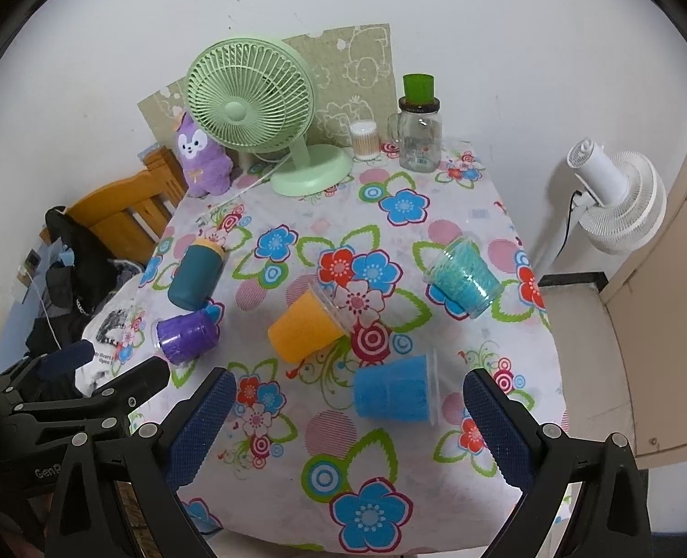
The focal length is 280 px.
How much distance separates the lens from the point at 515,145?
551mm

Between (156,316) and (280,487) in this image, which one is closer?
(280,487)

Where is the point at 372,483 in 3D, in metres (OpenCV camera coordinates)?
(0.029, 0.214, 0.236)

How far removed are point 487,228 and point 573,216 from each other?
0.38m

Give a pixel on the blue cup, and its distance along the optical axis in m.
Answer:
(394, 388), 0.236 m

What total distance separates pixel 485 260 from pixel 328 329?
0.24 metres

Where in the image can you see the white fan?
(619, 199)

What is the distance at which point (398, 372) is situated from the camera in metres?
0.24

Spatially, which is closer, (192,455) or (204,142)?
(192,455)

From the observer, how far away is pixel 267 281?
0.41 meters

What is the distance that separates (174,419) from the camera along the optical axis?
7.0 centimetres

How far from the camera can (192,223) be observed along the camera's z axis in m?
0.55

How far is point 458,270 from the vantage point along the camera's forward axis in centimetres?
29.6

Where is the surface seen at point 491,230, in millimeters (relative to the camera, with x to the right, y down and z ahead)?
(233, -78, 394)

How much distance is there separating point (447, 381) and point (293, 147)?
48.0 centimetres

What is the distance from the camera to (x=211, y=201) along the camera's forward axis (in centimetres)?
58.6

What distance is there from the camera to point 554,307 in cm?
101.9

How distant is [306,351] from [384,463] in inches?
6.01

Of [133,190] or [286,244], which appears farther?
[133,190]
